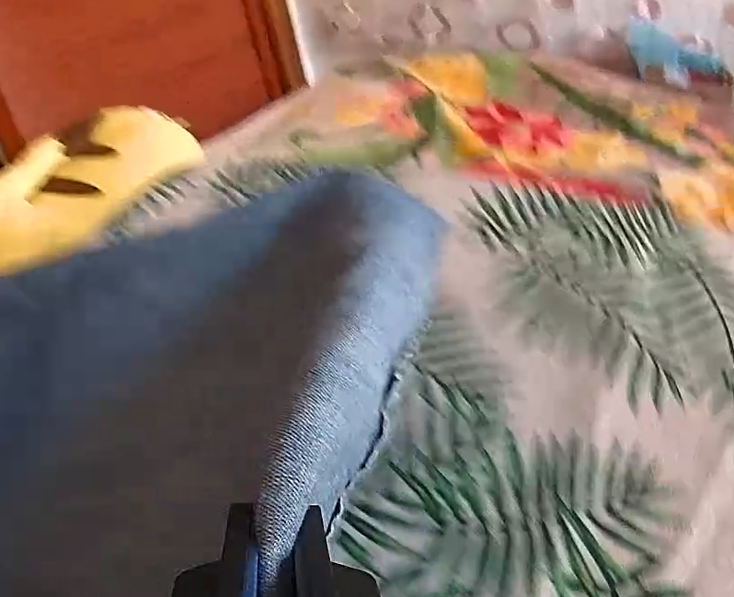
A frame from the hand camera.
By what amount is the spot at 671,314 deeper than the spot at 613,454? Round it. 6 cm
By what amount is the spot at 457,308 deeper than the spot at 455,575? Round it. 12 cm
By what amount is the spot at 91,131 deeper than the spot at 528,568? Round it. 61 cm
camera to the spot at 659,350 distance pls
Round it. 29 cm
